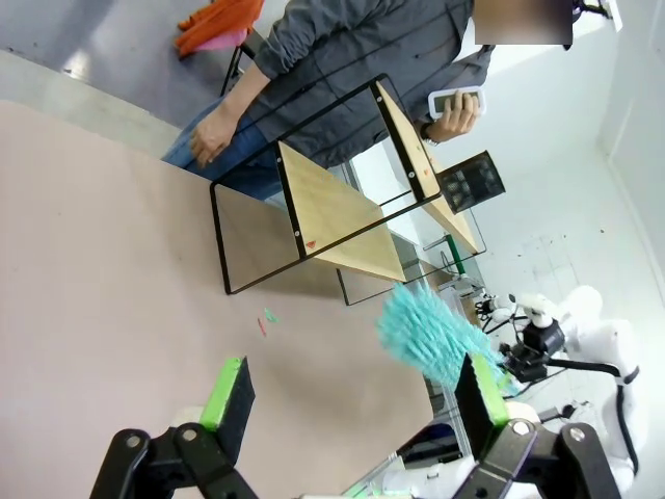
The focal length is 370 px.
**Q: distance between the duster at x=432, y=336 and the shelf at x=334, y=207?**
around 0.297 m

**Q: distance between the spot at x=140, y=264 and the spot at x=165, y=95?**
around 1.888 m

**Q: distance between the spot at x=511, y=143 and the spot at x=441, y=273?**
around 1.747 m

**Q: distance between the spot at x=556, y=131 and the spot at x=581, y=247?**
around 1.234 m

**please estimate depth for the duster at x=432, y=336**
around 0.493 m

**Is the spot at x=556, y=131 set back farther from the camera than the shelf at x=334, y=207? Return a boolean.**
true

